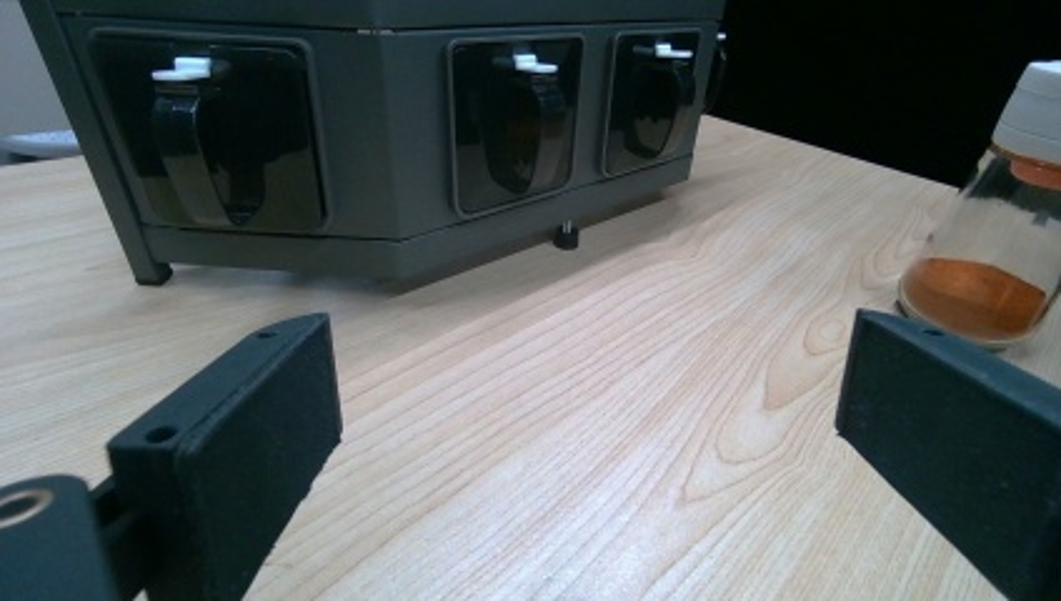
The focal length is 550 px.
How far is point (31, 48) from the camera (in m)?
1.147
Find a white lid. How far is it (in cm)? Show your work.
Position in the image: (1029, 121)
Edges: (1027, 68), (1027, 156)
Size in the image = 156 − 68 = 88 px
Physical size ≈ 3.8 cm
Depth = focal length × physical size ÷ size in the image = 550 × 3.8 ÷ 88 = 23.8 cm
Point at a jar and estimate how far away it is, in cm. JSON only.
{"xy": [977, 284], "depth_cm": 26.7}
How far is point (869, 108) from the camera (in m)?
0.783
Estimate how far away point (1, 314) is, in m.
0.262
